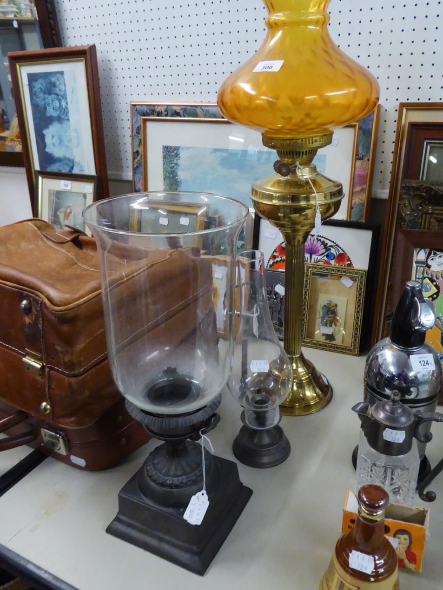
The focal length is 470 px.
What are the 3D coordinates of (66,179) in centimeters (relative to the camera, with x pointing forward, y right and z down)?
(134, -44, -33)

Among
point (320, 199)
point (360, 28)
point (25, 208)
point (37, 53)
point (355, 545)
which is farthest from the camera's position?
point (25, 208)

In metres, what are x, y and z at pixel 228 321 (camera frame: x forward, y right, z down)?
(0.69, 0.01, 0.04)

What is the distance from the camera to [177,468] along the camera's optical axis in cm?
67

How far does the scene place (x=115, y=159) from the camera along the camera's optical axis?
134 centimetres

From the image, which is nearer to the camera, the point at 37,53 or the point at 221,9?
the point at 221,9

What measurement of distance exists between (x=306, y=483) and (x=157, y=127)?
0.89 m

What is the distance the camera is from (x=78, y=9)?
1.22 metres

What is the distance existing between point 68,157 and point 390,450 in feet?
3.68

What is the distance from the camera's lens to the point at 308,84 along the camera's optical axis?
25.7 inches

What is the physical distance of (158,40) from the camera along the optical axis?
114 centimetres

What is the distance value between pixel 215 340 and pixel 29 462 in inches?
15.6

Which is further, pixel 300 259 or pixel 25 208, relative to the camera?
pixel 25 208

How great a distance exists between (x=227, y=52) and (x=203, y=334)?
71 cm

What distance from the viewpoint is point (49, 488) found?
30.2 inches

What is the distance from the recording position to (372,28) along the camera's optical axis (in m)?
0.91

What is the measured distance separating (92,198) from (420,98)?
85cm

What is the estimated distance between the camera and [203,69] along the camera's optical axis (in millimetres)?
1111

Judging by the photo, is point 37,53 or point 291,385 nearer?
point 291,385

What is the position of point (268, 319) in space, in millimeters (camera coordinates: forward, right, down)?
(814, 82, 43)

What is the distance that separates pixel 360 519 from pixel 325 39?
0.66 meters

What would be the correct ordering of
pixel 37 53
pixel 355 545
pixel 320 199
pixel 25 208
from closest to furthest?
pixel 355 545 < pixel 320 199 < pixel 37 53 < pixel 25 208

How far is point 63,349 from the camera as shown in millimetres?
690
